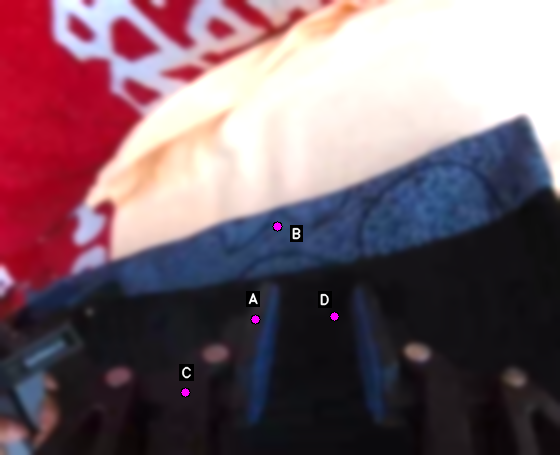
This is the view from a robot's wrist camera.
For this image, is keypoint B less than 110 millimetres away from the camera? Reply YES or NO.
NO.
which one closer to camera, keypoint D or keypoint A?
Keypoint A.
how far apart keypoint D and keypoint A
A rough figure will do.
45 millimetres.
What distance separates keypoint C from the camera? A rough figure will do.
69 millimetres.
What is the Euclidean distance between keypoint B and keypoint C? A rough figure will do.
96 millimetres.
